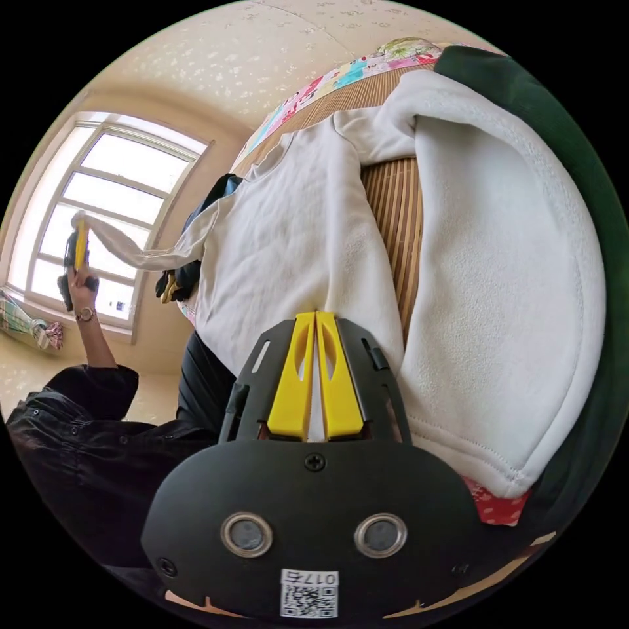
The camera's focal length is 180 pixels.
Q: Which is nearer to the camera, would you say: the surface at x=471, y=310 or the surface at x=409, y=220?
A: The surface at x=471, y=310.
Q: Of the surface at x=428, y=226 and the surface at x=169, y=278, which one is farther from the camera?
A: The surface at x=169, y=278.
Q: Give me the direct distance from the surface at x=169, y=278 to the surface at x=428, y=226. Round it.
A: 92cm.
Q: In the actual world, the surface at x=409, y=220 is how far from the surface at x=217, y=257? Round it.
A: 48cm.
Q: For this image, determine the depth of the surface at x=377, y=235. Round it.
A: 15cm.
Q: whats closer to the camera the surface at x=313, y=270 or the surface at x=217, y=257
A: The surface at x=313, y=270.
Q: Give the 3D distance separating the surface at x=377, y=235 and the surface at x=471, y=310. Round it.
A: 10cm.
